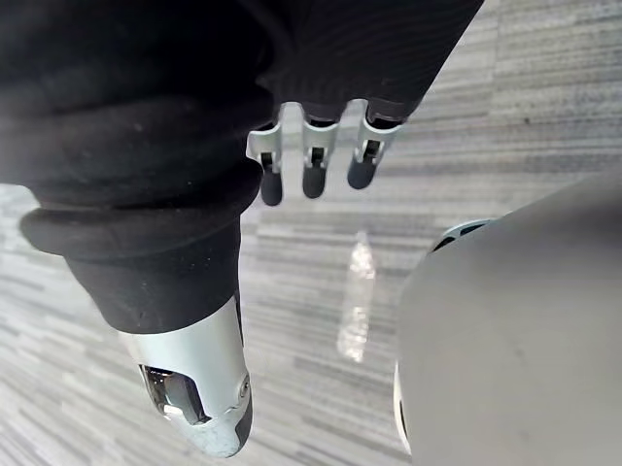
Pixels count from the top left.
Could you work out the distance between point (53,399) and point (323,133) in inches?
approx. 54 inches
Could you estimate how much farther point (323,133) is from the camera than point (402,106) in inches?
approx. 2 inches
distance camera point (604,271)
[inches]
approx. 4 inches
Camera-to-point (604,83) range in inches?
approx. 17 inches
Is it point (228,138) or point (53,399) that's closer to the camera?
point (228,138)
Camera distance of point (378,185) in inches?
approx. 23 inches
Could you tell me how far apart point (378,185) and point (402,106) really are in inches?
approx. 19 inches
